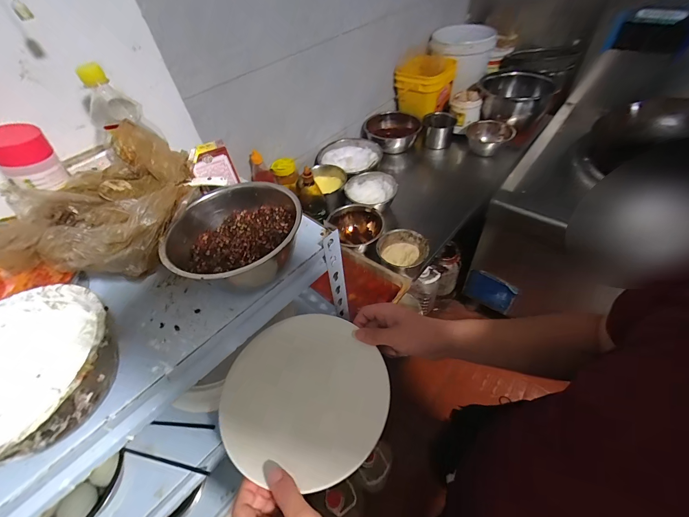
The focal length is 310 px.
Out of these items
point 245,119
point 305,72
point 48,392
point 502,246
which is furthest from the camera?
point 245,119

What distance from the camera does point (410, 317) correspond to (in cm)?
42.6

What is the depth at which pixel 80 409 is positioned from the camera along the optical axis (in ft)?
0.886

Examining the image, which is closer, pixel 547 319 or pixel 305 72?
pixel 547 319

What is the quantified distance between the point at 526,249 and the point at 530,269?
0.117m

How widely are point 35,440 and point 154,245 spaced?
0.203 m

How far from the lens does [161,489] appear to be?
45.9 centimetres

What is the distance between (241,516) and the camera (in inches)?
12.39

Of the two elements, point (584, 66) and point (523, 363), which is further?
point (584, 66)

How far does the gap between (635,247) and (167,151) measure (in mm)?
1391

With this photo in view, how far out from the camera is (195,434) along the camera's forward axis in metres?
0.506

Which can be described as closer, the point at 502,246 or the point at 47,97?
the point at 47,97

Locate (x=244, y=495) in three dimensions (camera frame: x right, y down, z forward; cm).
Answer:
(-11.0, 26.1, 33.7)

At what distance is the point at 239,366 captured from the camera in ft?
1.406

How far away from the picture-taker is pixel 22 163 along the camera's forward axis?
415 millimetres

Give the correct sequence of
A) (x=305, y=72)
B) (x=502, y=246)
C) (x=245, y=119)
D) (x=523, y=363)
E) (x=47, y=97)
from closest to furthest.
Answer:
(x=523, y=363), (x=47, y=97), (x=502, y=246), (x=305, y=72), (x=245, y=119)

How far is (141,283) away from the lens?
43.2cm

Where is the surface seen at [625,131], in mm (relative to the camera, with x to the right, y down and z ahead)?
(1043, -470, 1134)

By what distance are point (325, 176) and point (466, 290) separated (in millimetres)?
870

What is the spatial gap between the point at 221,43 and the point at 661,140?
172.5cm

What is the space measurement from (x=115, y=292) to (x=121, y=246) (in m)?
0.110

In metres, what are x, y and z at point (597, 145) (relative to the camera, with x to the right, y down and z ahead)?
(0.962, -0.430, 1.161)

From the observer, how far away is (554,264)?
1.163m
